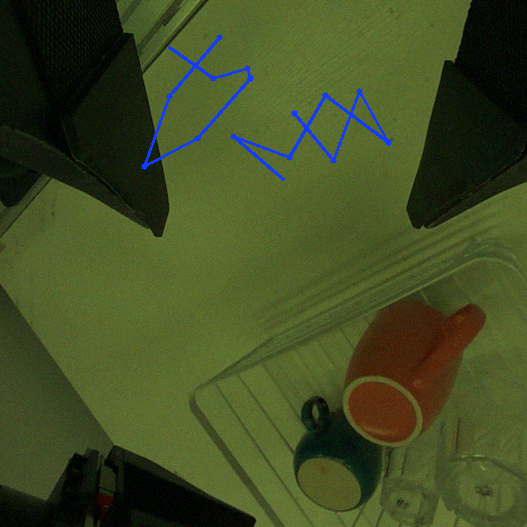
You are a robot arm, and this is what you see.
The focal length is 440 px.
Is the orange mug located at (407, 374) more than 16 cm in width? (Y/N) N
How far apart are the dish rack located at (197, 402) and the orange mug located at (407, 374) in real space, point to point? ~36.2 cm
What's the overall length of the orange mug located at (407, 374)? ~10.6 cm
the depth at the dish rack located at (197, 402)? ~58.2 cm
